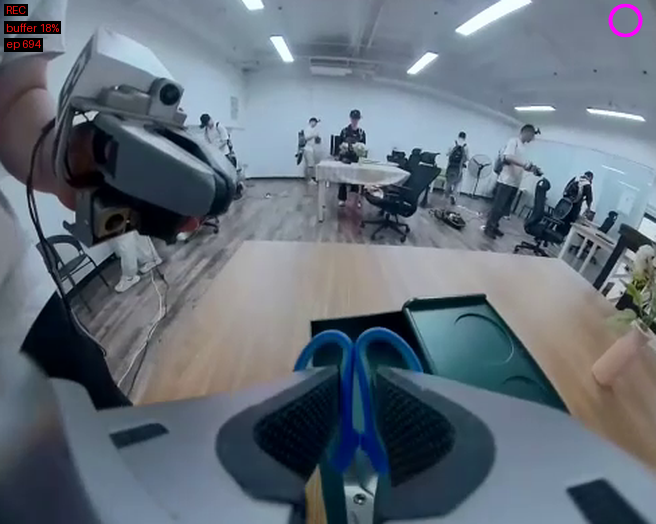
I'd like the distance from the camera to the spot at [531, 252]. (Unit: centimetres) Around 214 cm.
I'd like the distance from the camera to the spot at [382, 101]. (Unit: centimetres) That's 416 cm.
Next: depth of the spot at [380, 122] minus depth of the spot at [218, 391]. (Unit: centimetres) Roughly 419 cm farther from the camera.
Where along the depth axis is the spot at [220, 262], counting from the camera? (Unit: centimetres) Approximately 191 cm.
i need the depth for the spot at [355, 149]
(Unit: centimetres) Estimated at 254 cm.
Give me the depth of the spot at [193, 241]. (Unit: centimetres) Roughly 233 cm.
